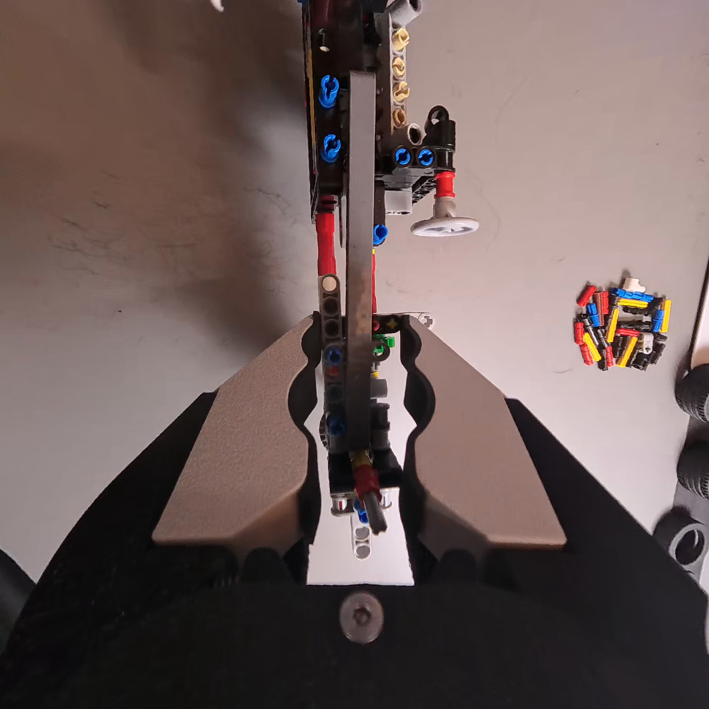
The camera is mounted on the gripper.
Prompt: Which object has the greater depth, the surface at [582, 83] or the lego assembly seen at [360, 197]?
Response: surface at [582, 83]

Prompt: Out of the surface at [689, 262] and the grey steering wheel seen at [444, 227], which one is the farther away?
Response: surface at [689, 262]

Prompt: Is the surface at [496, 248] more than 50 cm from where the picture was taken? Answer yes or no.
Response: no

Prompt: What's nearer the camera in this picture, the surface at [78, 400] or the surface at [353, 348]?
Response: surface at [353, 348]

Prompt: What's the camera depth reading for the surface at [242, 320]? I need it in centimetres.
Response: 21.2

Prompt: Quick check: how far is the lego assembly seen at [360, 197] from the grey steering wheel seen at [444, 227]? I need it in centimetres.
Response: 3.4

